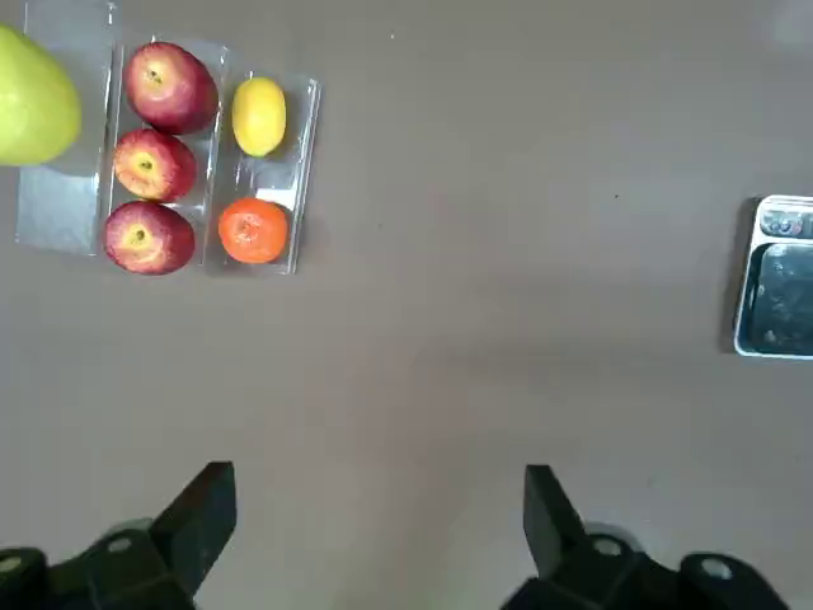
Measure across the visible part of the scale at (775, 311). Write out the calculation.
True span ≈ 20.3 cm
Opposite edges: (773, 196), (773, 356)
Span in the image = 356 - 196 = 160 px
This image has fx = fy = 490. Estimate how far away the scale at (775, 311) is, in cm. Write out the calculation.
Depth = focal length · true span / span in the image = 490 · 20.3 / 160 = 62.2 cm
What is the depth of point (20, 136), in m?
0.394
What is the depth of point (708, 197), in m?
0.618
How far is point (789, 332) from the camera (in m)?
0.623
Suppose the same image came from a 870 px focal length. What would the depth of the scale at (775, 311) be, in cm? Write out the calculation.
Depth = focal length · true span / span in the image = 870 · 20.3 / 160 = 110.4 cm
